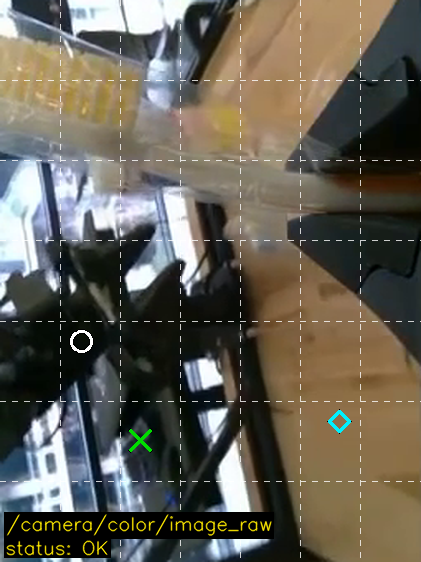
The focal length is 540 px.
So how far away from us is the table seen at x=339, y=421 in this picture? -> 62.4 cm
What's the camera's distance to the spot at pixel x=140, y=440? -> 127.1 cm
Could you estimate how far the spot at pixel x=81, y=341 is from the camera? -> 47.5 cm
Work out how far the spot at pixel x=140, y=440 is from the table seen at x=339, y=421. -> 74.7 cm
